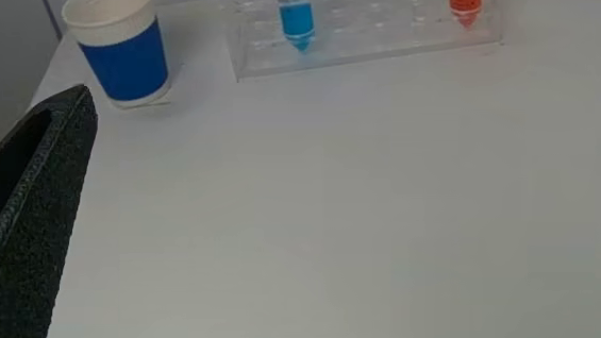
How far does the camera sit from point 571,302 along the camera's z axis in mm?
394

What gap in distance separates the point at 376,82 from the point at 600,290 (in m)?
0.26

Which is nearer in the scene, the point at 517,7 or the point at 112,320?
the point at 112,320

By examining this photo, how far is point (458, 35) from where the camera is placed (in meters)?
0.60

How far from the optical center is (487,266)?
0.42 metres

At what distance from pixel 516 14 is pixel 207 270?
37.2cm

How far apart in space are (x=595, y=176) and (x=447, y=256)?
12.1cm

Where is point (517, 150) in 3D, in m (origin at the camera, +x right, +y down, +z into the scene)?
(0.157, -0.014, 0.491)

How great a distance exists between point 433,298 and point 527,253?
0.07 meters

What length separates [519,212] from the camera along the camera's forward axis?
44.9cm

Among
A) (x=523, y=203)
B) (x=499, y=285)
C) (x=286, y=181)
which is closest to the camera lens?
(x=499, y=285)

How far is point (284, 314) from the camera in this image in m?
0.42

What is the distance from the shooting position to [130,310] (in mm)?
446

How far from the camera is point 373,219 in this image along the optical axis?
46.6cm

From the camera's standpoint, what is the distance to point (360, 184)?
1.616 feet

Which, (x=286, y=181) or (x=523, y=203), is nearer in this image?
(x=523, y=203)

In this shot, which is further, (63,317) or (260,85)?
(260,85)

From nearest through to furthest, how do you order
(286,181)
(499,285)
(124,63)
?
1. (499,285)
2. (286,181)
3. (124,63)

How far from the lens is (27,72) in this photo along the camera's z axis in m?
0.87

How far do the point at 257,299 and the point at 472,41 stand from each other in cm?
31.0

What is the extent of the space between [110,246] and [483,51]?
34.6cm

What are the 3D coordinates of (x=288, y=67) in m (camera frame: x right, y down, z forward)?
(-0.010, -0.092, 0.615)

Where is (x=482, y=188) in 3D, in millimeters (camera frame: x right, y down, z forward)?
(125, 13, 469)
